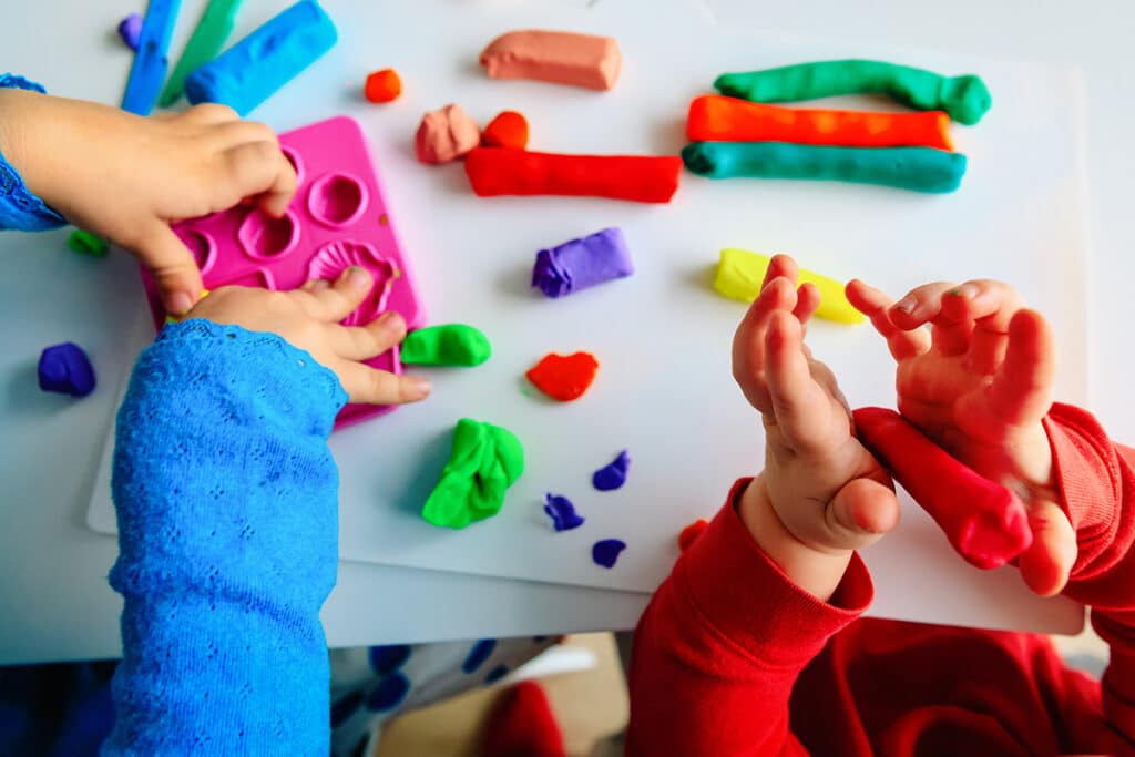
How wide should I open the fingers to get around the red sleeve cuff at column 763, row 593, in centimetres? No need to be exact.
6 centimetres
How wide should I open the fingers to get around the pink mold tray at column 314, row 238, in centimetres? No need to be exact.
10 centimetres
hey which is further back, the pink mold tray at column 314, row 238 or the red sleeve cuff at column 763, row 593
The pink mold tray
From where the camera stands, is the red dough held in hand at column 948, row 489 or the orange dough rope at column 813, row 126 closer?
The red dough held in hand
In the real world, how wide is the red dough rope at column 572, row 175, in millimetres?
14 millimetres
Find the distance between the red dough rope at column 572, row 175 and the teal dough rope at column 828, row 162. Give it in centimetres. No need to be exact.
10 centimetres
